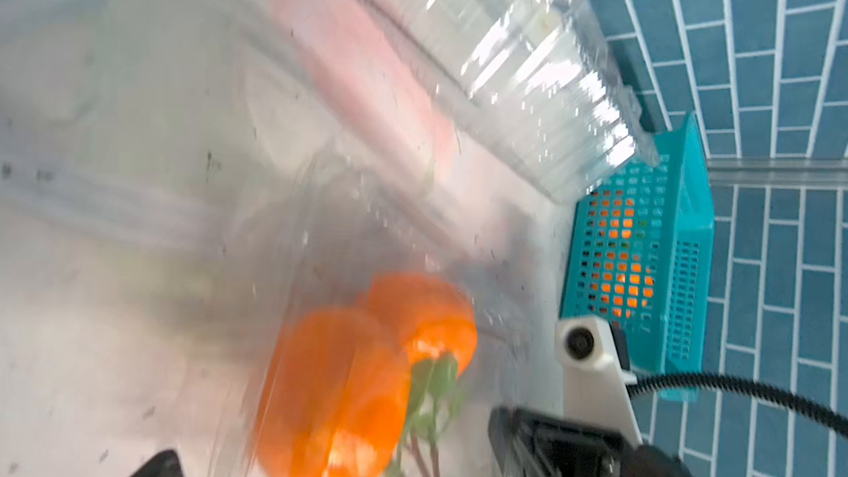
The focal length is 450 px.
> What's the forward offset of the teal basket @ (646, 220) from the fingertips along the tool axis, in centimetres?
32.5 cm
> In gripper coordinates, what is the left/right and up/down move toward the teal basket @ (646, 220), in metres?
right by 0.238 m / down by 0.135 m
